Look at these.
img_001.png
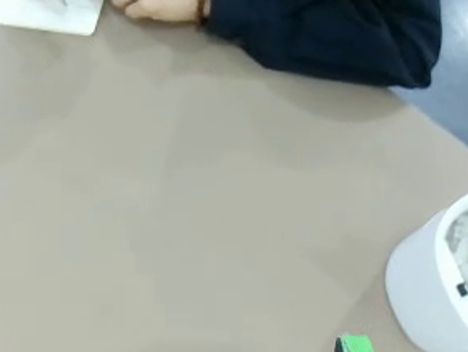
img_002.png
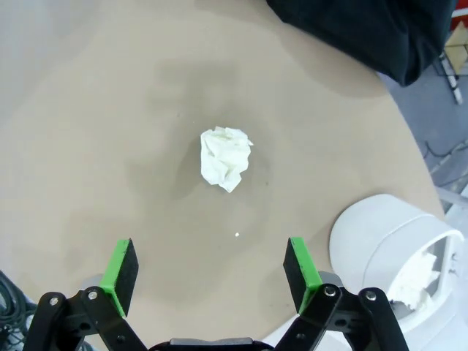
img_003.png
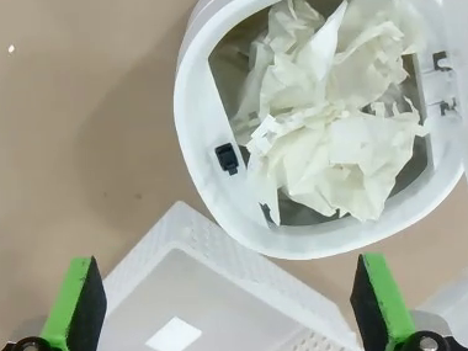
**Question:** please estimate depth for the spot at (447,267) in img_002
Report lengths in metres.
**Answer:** The estimated depth of the spot at (447,267) in img_002 from the camera is 0.24 m.

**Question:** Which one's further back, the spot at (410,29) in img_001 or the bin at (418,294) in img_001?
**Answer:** Seen from the camera, of the spot at (410,29) in img_001 and the bin at (418,294) in img_001 the further one is the spot at (410,29) in img_001.

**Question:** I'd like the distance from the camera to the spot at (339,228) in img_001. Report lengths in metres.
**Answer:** The picture puts the spot at (339,228) in img_001 at a depth of 0.59 m.

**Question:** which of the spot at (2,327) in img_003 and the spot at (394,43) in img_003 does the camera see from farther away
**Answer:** Measured from the camera, the farther of the spot at (2,327) in img_003 and the spot at (394,43) in img_003 is the spot at (2,327) in img_003.

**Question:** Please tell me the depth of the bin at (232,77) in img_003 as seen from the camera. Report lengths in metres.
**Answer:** Along the camera's viewing axis, the bin at (232,77) in img_003 is 0.20 m out.

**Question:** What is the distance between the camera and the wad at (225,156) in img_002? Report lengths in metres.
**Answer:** The range from the camera to the wad at (225,156) in img_002 is 0.27 m.

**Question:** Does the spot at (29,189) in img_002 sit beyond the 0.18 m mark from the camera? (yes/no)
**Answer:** yes

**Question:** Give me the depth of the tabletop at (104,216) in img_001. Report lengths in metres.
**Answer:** In camera coordinates, the tabletop at (104,216) in img_001 has a depth of 0.58 m.

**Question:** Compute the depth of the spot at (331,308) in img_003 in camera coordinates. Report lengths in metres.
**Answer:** The distance between the lens and the spot at (331,308) in img_003 is 0.39 m.

